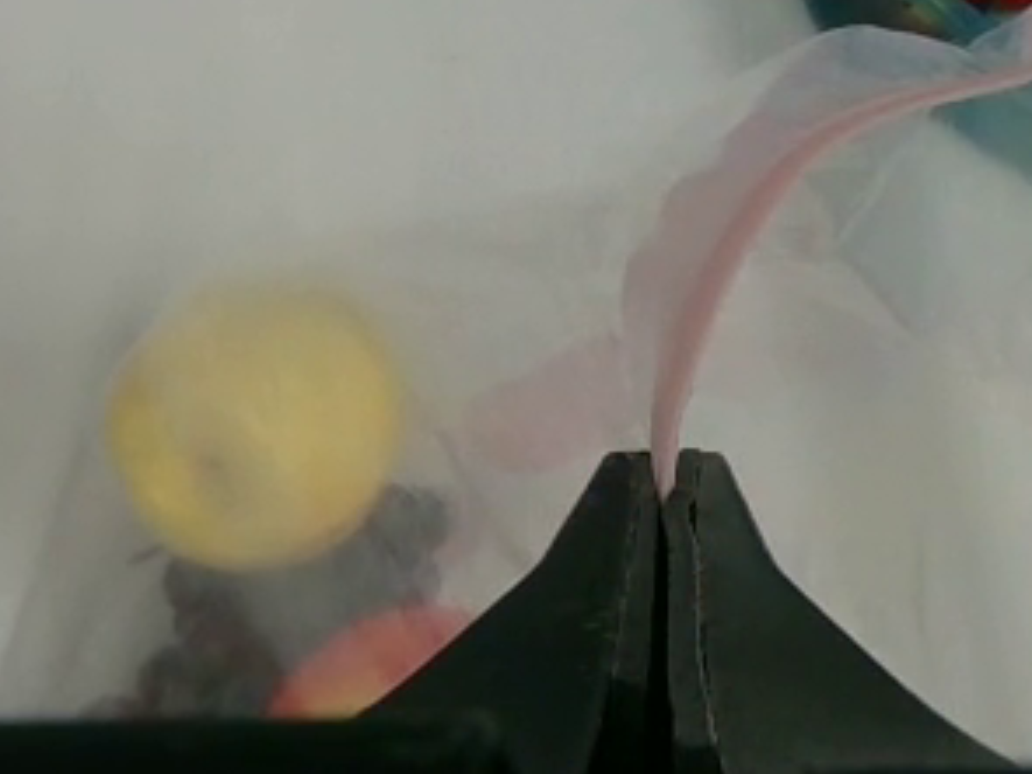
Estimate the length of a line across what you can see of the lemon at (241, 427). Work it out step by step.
Real size ≈ 7.1 cm
Opposite edges: (110, 427), (400, 427)
Size in the image = 400 - 110 = 290 px
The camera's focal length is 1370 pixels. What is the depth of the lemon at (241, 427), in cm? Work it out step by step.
Depth = focal length × real size / size in the image = 1370 × 7.1 / 290 = 33.5 cm
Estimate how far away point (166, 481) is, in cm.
33.2
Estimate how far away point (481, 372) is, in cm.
47.3
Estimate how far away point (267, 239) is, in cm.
45.2
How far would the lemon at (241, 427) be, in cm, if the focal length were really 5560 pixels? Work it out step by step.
Depth = focal length × real size / size in the image = 5560 × 7.1 / 290 = 136.1 cm
